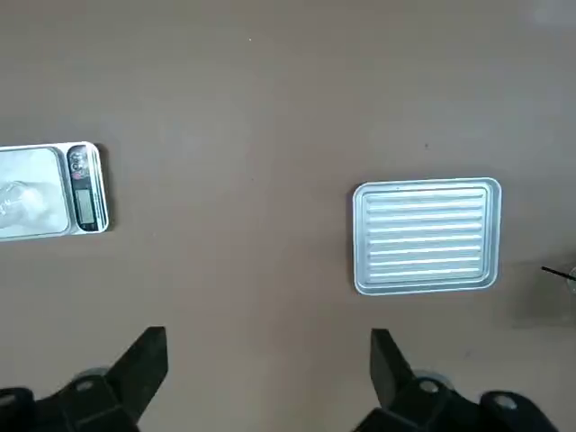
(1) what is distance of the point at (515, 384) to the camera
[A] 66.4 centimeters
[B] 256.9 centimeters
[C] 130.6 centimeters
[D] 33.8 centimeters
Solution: [A] 66.4 centimeters
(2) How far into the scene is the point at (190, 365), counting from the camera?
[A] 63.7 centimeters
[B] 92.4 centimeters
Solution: [A] 63.7 centimeters
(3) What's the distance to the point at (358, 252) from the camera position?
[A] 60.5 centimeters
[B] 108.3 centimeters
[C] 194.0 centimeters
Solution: [A] 60.5 centimeters
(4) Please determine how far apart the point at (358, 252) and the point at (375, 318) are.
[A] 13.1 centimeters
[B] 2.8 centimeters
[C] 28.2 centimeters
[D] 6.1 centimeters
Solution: [A] 13.1 centimeters
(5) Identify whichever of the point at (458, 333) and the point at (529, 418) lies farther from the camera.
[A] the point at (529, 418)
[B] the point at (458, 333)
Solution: [B] the point at (458, 333)
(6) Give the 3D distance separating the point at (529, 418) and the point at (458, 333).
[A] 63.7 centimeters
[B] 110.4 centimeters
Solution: [A] 63.7 centimeters
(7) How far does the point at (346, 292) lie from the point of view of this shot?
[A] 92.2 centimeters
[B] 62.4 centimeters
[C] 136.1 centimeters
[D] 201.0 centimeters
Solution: [B] 62.4 centimeters
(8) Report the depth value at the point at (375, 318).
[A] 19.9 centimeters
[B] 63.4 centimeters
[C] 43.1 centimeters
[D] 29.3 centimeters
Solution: [B] 63.4 centimeters
